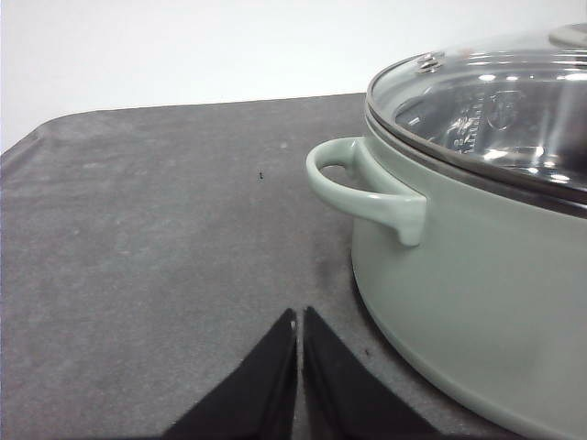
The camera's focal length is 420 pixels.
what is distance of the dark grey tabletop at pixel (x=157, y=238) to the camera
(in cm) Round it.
It's 38 cm away.
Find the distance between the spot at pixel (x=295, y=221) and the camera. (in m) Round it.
Maybe 0.39 m.
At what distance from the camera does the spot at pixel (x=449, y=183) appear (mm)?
Approximately 163 mm.
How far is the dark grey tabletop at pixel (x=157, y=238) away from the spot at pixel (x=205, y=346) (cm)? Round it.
Roughly 14 cm in a straight line.
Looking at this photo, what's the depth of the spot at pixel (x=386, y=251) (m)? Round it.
The spot at pixel (x=386, y=251) sits about 0.21 m away.
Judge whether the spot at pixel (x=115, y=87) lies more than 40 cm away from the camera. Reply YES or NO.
YES
